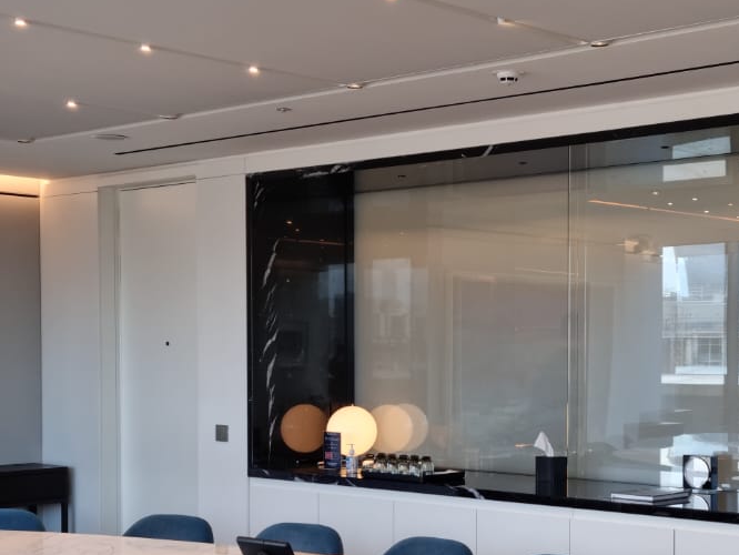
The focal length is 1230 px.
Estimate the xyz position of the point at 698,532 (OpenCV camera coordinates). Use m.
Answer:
(1.59, 1.23, 5.74)

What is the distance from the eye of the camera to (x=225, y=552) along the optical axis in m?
5.24

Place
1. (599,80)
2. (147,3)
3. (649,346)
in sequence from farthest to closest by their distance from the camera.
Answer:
(649,346), (599,80), (147,3)

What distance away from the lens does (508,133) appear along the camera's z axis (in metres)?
6.92

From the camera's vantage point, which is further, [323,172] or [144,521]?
[323,172]

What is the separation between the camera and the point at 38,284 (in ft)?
33.5

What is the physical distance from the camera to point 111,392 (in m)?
9.53

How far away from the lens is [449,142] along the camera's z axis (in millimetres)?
7254

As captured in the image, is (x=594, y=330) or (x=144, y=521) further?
(x=594, y=330)

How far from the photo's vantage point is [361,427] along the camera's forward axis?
804 cm

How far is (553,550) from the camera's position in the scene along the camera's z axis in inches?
252

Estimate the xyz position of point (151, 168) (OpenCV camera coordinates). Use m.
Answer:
(-1.54, -0.77, 9.07)

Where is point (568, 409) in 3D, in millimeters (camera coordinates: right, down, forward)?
(1214, 801, 7374)

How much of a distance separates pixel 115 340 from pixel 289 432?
78.1 inches

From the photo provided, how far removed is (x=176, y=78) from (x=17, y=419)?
484 cm

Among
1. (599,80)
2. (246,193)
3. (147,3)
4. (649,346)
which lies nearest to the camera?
(147,3)

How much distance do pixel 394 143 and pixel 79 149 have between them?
7.02 feet

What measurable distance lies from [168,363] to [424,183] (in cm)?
238

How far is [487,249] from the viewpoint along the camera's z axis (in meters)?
7.98

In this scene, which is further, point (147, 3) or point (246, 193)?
point (246, 193)

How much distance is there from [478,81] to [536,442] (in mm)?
2544

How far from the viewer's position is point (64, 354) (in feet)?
32.5

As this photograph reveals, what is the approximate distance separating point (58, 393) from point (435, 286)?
3.45 metres
